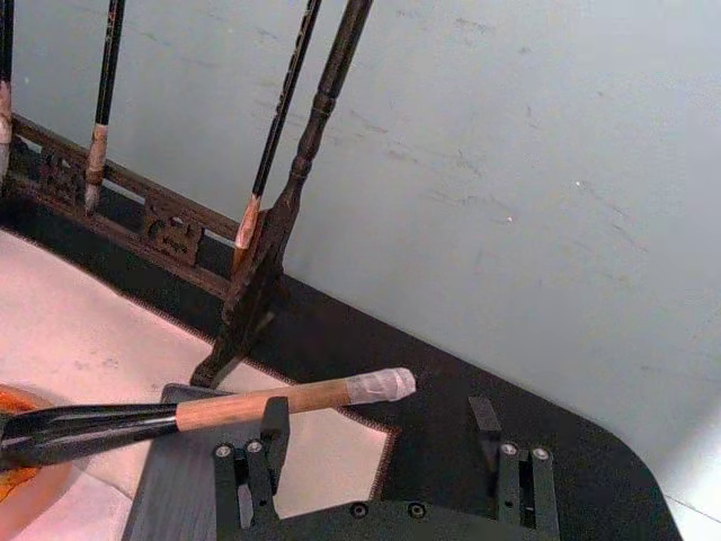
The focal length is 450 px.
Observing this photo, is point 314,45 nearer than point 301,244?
Yes

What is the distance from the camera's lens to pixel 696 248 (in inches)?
14.92

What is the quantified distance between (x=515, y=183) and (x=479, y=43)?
4.82 inches

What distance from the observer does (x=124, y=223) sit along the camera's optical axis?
47.1 centimetres

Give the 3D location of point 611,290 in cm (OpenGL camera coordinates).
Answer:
(23.6, -1.8, -41.0)

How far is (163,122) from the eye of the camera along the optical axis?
0.475 meters

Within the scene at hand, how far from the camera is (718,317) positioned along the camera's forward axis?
15.50 inches

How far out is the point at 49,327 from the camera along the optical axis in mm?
308

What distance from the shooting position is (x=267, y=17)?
0.408 m

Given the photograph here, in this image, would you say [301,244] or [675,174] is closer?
[675,174]

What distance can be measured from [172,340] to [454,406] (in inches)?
9.63

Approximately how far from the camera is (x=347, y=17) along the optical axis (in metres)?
0.239

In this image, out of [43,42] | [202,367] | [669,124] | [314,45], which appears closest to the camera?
[202,367]

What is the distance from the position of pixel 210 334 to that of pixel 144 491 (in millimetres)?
179

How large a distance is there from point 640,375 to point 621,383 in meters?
0.019

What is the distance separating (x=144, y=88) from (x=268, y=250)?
0.302m

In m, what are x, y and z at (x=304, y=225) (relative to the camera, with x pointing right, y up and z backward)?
(-0.057, 0.048, -0.472)

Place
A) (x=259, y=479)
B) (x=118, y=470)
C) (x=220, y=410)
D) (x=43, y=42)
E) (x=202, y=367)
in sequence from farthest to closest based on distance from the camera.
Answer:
(x=43, y=42)
(x=202, y=367)
(x=118, y=470)
(x=220, y=410)
(x=259, y=479)

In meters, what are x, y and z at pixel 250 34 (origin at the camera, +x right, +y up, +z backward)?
(-0.102, 0.224, -0.417)

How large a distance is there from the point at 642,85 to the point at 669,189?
9.0cm

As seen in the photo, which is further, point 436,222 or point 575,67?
point 436,222

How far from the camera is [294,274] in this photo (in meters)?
0.497

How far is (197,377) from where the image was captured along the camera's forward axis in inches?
11.55
